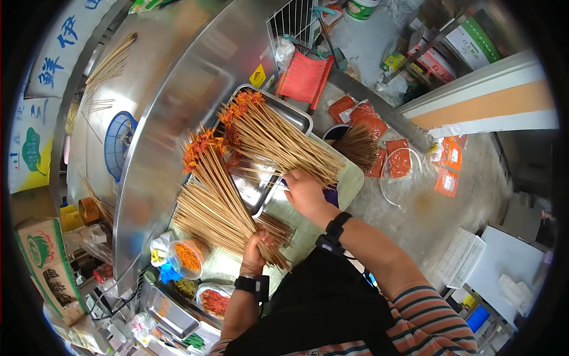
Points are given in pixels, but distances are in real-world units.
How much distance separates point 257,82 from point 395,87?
1141 mm

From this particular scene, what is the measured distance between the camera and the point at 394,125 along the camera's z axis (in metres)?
1.051

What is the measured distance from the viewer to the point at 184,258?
23.22 inches

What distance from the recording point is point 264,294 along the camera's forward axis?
1.191ft

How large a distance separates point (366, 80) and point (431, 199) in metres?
1.096

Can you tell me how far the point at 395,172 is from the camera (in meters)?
1.082

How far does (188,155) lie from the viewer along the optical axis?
41.2 cm

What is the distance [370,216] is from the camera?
3.741 ft

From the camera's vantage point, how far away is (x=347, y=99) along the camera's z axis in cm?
105.5

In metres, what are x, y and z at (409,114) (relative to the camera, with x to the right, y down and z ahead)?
(0.825, -0.417, 0.961)

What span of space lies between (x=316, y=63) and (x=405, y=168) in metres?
0.899

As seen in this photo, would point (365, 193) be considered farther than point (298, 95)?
Yes

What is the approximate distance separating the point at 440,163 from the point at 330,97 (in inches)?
39.01

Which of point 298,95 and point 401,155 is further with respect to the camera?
point 401,155

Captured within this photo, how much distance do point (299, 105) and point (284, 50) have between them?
48.3 centimetres

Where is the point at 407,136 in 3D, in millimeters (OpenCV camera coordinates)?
(857, -286, 1061)

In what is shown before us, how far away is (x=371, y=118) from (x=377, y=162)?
0.288 meters

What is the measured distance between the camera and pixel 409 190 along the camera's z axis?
1.083 m

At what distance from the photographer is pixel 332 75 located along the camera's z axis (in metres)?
1.024

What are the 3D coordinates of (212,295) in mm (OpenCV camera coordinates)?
(-343, 550, 664)
